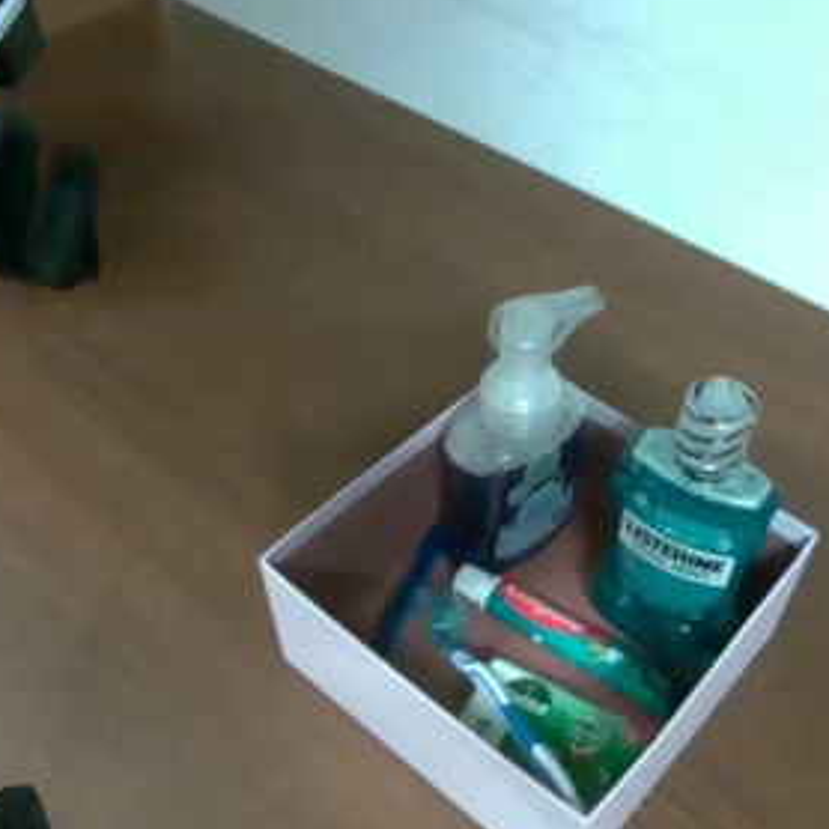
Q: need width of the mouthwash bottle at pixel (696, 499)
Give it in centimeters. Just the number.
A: 7.2
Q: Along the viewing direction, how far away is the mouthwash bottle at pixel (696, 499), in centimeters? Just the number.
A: 43.3
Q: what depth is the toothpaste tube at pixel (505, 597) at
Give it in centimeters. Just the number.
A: 52.5
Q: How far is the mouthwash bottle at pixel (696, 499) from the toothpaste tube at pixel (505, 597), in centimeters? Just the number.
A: 13.8
